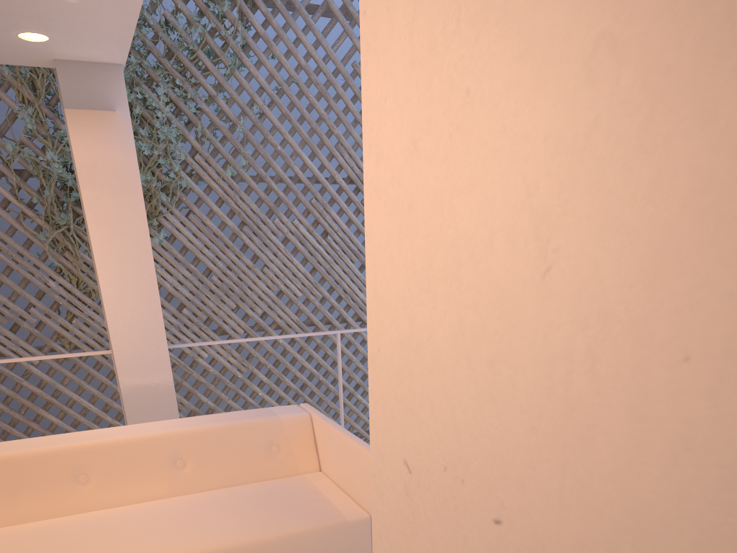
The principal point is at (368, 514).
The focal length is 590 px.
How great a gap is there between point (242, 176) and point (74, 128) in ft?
6.12

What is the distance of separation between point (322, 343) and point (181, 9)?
168 cm

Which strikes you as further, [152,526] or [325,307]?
[325,307]

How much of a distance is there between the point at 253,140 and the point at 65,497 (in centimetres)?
255

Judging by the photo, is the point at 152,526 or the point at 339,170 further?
the point at 339,170

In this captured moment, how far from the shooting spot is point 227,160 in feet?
10.0

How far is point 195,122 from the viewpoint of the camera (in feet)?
9.55

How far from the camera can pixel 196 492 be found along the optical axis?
148 centimetres

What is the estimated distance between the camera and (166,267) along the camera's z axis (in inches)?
121

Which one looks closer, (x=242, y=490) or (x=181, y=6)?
(x=242, y=490)

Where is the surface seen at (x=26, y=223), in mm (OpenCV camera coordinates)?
(-2234, -1900, 3866)

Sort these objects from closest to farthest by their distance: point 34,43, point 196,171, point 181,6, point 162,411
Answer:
point 34,43
point 162,411
point 181,6
point 196,171

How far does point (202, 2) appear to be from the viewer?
109 inches

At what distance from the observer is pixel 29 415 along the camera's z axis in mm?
4289

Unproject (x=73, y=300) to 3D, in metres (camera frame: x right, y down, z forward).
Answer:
(-1.45, -1.05, 2.91)

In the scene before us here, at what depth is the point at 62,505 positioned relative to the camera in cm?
137

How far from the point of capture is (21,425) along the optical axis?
4291mm

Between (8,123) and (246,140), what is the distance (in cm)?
110

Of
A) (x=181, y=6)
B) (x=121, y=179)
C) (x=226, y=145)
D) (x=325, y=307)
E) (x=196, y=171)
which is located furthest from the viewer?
(x=325, y=307)

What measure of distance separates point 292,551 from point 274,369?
2.51 meters

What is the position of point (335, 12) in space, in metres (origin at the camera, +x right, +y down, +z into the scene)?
(-0.17, -2.59, 3.06)

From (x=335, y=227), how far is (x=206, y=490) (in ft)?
8.36

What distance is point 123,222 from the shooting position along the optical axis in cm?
156
